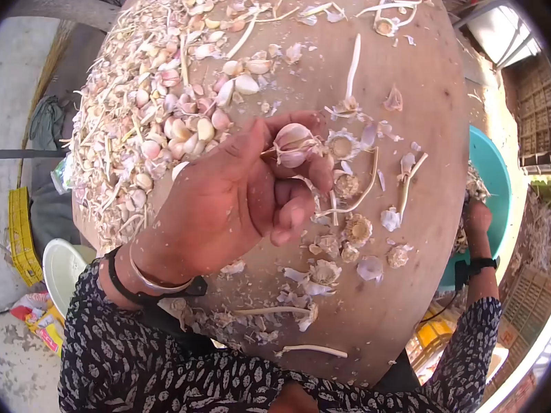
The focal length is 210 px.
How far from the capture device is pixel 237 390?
0.485 ft

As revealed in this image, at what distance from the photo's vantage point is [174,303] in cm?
25.7

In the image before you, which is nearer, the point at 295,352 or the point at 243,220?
the point at 243,220

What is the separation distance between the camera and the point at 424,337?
0.998ft

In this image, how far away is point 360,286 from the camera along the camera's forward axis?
189 millimetres

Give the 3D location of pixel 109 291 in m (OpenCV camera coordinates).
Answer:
(-0.190, 0.097, 0.172)

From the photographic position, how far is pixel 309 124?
133 millimetres

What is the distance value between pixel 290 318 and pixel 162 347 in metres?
0.15

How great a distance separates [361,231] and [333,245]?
0.03 metres

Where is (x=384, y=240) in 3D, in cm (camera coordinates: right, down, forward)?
(10.3, 3.2, 17.9)

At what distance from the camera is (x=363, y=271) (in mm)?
183

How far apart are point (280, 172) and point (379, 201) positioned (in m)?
0.10

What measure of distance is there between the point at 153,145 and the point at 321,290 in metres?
0.27

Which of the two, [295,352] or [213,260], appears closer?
[213,260]

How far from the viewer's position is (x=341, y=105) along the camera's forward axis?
0.18 m

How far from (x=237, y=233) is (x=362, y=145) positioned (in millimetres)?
132

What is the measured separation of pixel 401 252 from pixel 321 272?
3.20 inches

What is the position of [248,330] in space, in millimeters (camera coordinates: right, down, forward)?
(-33, 157, 235)

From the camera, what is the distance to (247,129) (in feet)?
0.40

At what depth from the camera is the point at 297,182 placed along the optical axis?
0.15 meters
